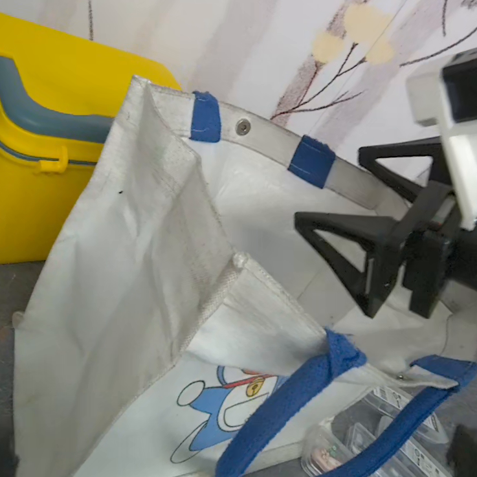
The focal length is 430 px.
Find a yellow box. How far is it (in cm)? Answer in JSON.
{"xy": [42, 84], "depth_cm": 33.2}
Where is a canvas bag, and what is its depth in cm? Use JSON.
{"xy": [184, 303], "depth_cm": 21.6}
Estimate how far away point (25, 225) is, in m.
0.35
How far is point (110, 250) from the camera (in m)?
0.29
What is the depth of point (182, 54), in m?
0.54
